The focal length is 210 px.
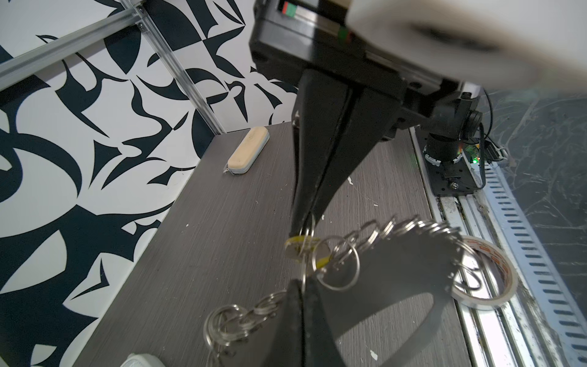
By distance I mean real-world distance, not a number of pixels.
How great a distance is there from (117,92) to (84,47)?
0.106 meters

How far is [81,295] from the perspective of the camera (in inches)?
18.47

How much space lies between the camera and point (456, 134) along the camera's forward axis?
14.20 inches

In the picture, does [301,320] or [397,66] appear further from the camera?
[397,66]

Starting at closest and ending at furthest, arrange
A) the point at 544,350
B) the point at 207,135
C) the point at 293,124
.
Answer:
the point at 293,124
the point at 544,350
the point at 207,135

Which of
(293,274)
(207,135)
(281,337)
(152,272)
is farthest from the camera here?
(207,135)

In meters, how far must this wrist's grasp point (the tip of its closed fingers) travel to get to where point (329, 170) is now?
0.056

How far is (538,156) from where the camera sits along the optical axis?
388 millimetres

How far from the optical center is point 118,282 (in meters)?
0.530

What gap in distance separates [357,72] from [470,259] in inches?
14.84

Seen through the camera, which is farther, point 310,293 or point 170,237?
point 170,237

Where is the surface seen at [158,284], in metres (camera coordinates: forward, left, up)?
(0.482, 0.337, -0.240)

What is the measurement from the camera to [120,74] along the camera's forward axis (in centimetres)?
58.2

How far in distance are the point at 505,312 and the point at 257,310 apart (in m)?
0.359

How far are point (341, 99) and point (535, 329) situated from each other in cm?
38.6

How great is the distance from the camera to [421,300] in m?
0.312

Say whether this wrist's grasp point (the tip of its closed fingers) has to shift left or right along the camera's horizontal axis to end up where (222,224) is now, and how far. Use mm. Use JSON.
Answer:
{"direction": "left", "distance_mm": 203}

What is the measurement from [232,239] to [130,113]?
47.4 cm

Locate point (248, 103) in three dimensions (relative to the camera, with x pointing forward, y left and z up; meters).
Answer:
(0.804, 0.205, 0.265)

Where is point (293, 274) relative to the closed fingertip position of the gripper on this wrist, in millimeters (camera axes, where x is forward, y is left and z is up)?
(301, 13, -128)

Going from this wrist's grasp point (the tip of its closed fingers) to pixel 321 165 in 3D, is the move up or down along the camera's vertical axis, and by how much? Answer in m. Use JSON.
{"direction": "up", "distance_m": 0.055}

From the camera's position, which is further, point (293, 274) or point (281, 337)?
point (293, 274)

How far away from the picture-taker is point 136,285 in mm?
499

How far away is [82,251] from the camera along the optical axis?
0.477 meters

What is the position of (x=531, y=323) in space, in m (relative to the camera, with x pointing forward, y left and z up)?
(0.260, -0.293, -0.177)

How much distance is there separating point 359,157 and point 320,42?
0.164 feet

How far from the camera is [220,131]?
0.906 meters
